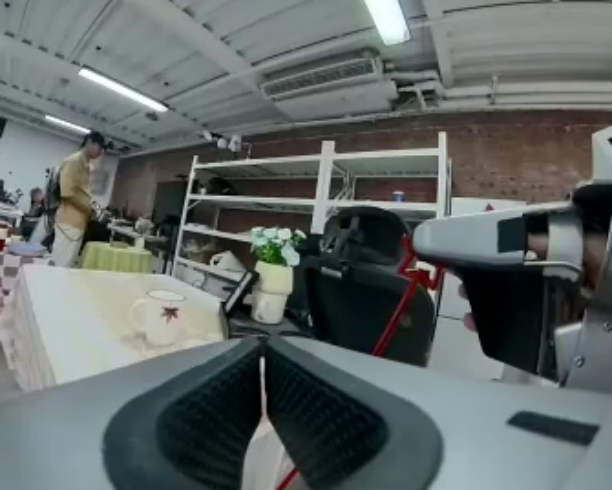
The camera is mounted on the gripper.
depth of the cup seen at column 159, row 317
A: 0.46 m B: 0.80 m
A

depth of the surface at column 108, row 306
A: 1.85 m B: 1.03 m C: 0.32 m D: 0.58 m
D

depth of the surface at column 170, row 282
A: 1.76 m B: 1.02 m
B

depth of the surface at column 285, row 13
A: 1.82 m B: 1.13 m
A

depth of the surface at column 360, row 119
A: 2.85 m B: 4.68 m
A

depth of the surface at column 77, row 315
A: 0.83 m B: 0.26 m C: 0.47 m
C

I'm wondering how far the cup seen at column 159, row 317 is from the surface at column 360, row 119.
A: 2.96 m B: 2.08 m
A

